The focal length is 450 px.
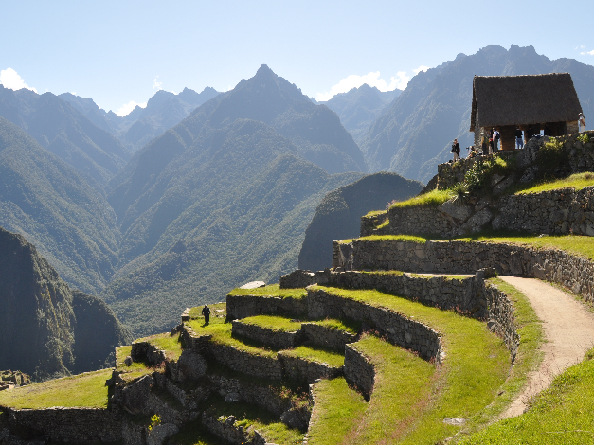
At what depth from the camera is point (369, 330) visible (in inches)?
642

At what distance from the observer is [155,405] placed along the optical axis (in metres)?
21.2

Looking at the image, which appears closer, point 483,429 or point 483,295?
point 483,429

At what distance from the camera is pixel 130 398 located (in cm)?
2240

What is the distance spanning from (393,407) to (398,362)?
3.13 m

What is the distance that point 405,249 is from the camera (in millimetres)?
20804

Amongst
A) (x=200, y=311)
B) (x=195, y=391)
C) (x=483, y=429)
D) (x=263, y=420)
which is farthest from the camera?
(x=200, y=311)

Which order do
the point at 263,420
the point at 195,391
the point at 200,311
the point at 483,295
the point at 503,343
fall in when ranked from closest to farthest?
the point at 503,343 < the point at 483,295 < the point at 263,420 < the point at 195,391 < the point at 200,311

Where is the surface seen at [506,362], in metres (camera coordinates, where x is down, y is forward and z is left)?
(3.08, 9.86, -4.62)

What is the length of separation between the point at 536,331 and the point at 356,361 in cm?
623

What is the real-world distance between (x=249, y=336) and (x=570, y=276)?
13.5 m

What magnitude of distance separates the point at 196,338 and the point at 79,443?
9337 millimetres

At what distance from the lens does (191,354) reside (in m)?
21.1

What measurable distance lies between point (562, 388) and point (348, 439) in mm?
5320

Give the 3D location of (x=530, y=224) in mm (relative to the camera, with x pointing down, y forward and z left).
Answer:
(97, 17299, -9059)

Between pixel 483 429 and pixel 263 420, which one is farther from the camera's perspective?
pixel 263 420

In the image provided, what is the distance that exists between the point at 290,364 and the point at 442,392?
347 inches

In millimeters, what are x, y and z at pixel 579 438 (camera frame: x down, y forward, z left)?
(2576, 5311, -3360)

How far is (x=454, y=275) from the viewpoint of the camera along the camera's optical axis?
1576cm

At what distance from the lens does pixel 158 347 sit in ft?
83.8

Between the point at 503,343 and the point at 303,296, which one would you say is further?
the point at 303,296

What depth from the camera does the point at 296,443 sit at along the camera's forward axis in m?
13.9

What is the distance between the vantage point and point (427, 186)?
2568cm
